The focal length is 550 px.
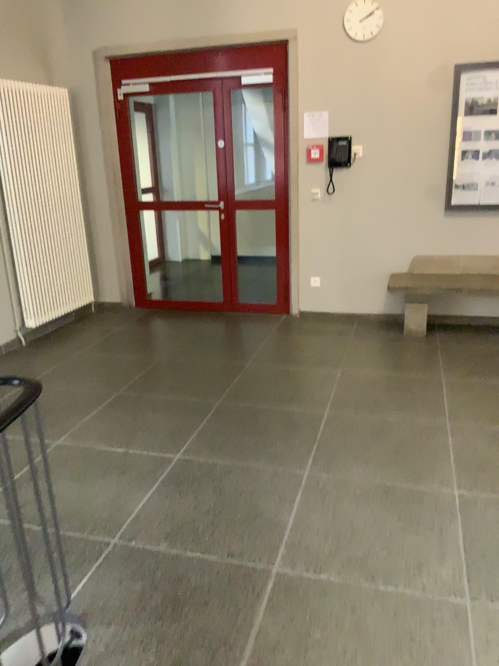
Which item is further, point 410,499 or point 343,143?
point 343,143

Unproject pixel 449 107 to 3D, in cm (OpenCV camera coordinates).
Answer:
(160, -174, 442)

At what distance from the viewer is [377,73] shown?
14.8 ft

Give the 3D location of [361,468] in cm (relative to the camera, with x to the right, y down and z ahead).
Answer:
(56, 71, 275)

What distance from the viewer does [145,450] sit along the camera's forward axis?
118 inches

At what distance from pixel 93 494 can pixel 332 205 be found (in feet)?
10.9

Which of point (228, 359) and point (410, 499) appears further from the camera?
point (228, 359)

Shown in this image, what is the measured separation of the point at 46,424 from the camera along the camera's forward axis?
330cm

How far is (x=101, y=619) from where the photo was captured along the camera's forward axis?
1.91 metres

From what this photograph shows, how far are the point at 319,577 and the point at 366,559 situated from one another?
8.3 inches

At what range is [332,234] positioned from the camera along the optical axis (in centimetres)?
498

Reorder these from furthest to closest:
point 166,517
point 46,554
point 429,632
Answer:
point 166,517
point 46,554
point 429,632

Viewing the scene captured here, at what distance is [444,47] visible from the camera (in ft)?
14.2

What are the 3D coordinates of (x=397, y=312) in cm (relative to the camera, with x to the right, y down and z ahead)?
(134, -12, 499)

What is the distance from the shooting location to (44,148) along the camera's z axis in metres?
4.85

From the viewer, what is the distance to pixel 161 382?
12.8ft

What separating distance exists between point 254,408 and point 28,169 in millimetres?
2873

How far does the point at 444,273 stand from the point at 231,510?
10.2 feet

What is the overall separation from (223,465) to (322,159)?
299 centimetres

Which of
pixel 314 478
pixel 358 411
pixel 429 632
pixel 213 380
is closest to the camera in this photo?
pixel 429 632

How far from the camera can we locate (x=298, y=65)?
4.64 metres

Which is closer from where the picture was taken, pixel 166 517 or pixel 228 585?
pixel 228 585

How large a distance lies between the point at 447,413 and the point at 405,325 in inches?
54.8
